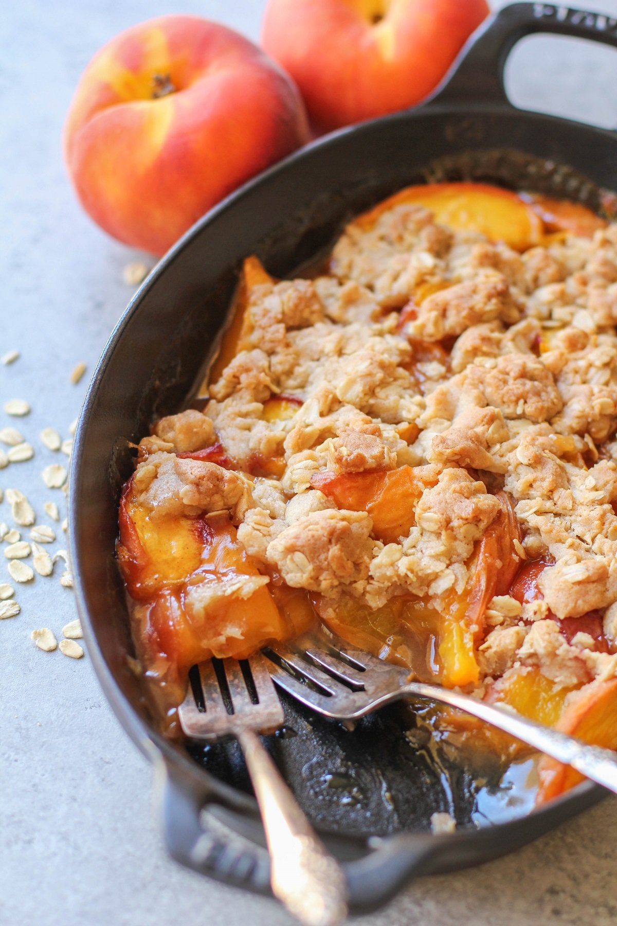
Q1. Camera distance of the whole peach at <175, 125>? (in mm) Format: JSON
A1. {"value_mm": 422}

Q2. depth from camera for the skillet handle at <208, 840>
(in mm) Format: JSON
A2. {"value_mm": 274}

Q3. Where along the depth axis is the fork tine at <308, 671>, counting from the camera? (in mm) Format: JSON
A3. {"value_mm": 341}

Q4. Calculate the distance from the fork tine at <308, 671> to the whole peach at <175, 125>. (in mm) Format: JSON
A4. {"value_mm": 193}

